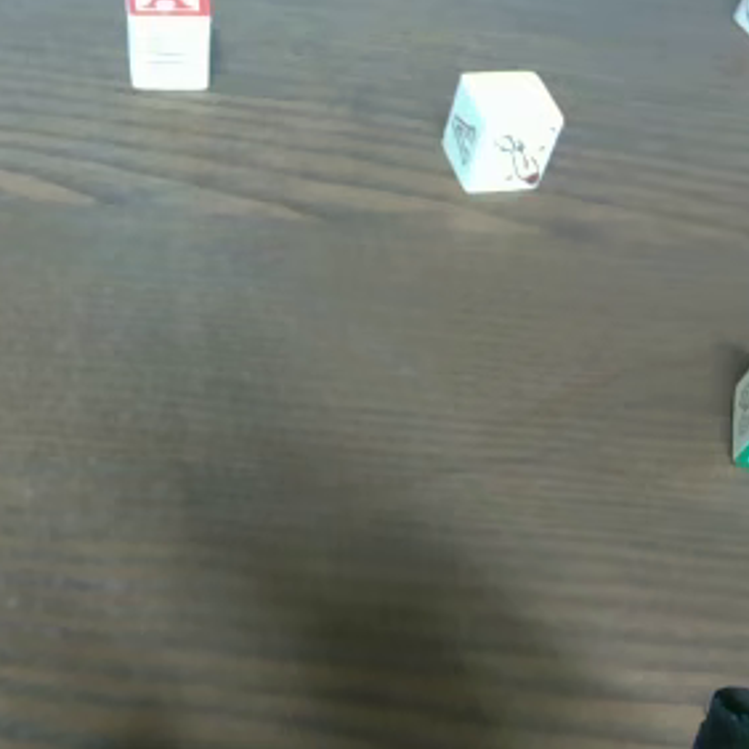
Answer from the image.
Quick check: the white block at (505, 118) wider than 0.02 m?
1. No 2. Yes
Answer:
2
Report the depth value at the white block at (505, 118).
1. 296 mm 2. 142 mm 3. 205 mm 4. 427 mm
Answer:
1
